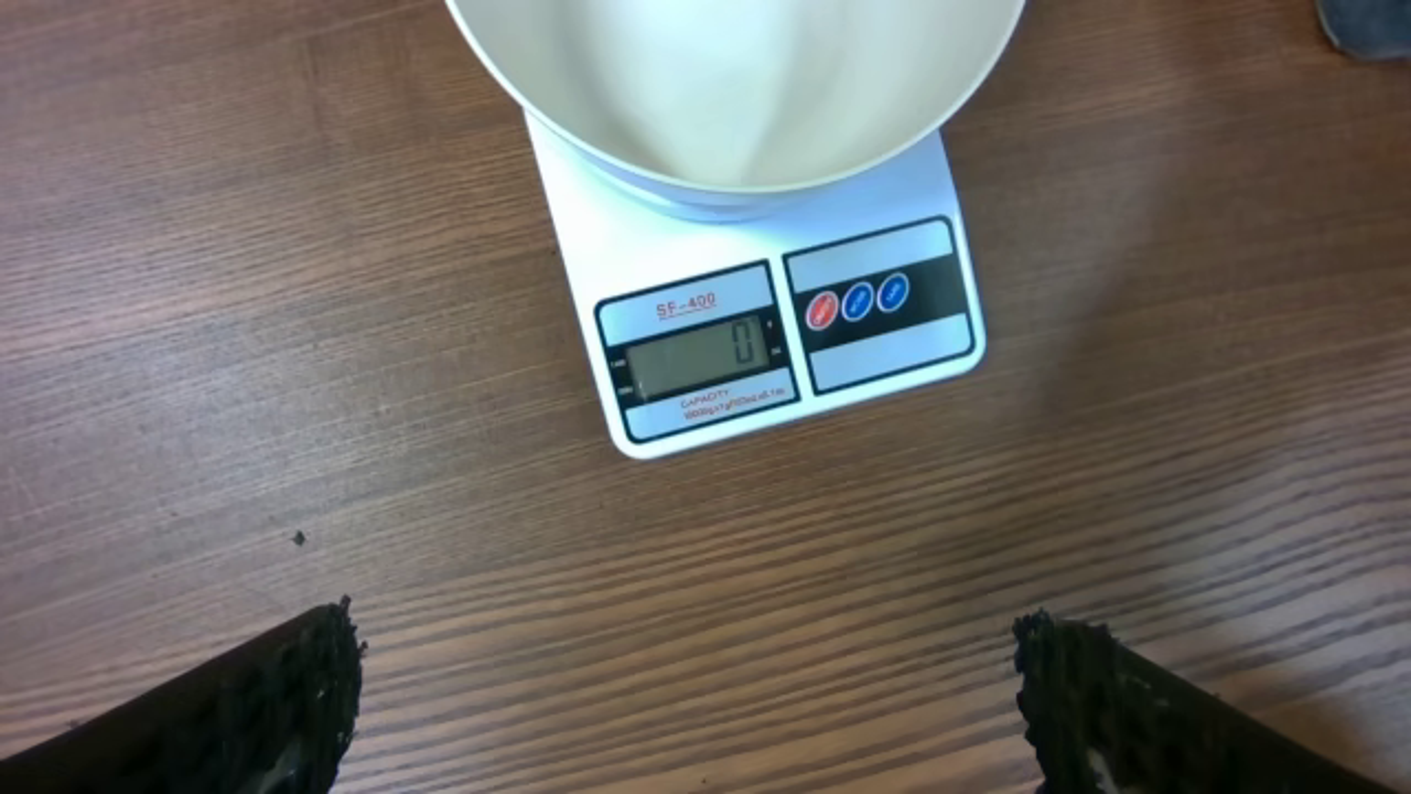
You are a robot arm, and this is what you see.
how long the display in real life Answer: About 0.050 metres.
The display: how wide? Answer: Approximately 0.020 metres.
